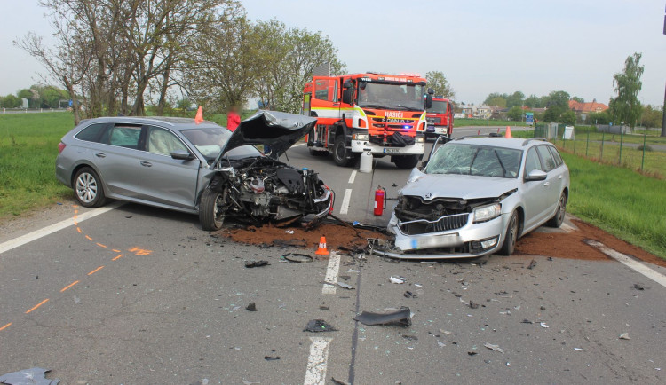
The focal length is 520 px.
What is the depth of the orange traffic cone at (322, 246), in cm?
671.5
